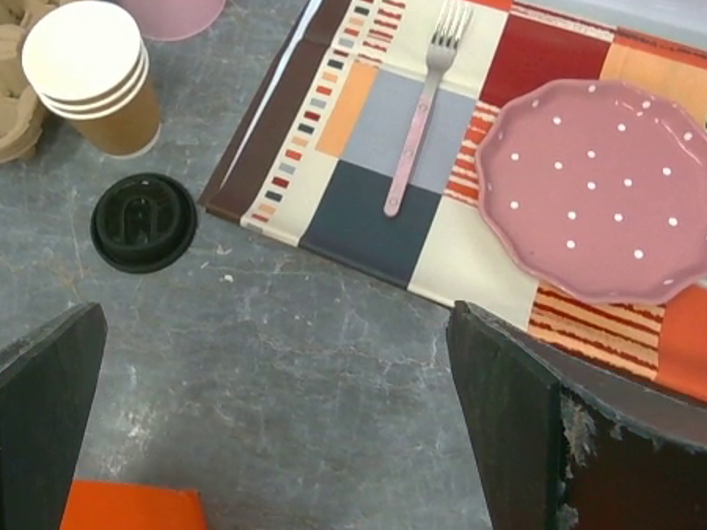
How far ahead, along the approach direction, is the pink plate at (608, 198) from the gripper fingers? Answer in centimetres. 25 centimetres
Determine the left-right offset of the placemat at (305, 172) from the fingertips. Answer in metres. 0.02 metres right
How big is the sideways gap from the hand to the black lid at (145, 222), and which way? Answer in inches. 4 inches left
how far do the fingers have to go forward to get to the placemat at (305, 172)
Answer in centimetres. 30 centimetres
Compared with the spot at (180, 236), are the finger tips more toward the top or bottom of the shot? Bottom
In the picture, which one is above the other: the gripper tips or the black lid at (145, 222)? The black lid at (145, 222)
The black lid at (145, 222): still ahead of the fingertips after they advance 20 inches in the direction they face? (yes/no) No
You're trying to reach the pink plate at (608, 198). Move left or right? Right
